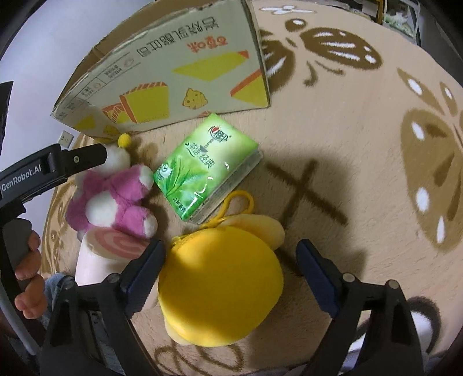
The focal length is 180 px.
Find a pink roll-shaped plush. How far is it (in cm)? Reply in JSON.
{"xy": [113, 248], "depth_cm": 10.0}
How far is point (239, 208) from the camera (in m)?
0.143
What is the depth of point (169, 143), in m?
0.181
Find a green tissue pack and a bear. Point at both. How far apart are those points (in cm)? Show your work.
Green tissue pack: pixel (205, 165), depth ≈ 12.5 cm
Bear: pixel (113, 197), depth ≈ 13.6 cm
Difference in the image plane ≈ 9.2 cm
Depth difference = 13.6 - 12.5 = 1.1 cm
Straight-line distance = √(difference in the image plane² + depth difference²) = √(9.2² + 1.1²) = 9.3 cm
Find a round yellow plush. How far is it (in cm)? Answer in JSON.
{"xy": [219, 292], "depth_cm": 9.1}
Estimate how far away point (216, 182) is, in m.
0.122
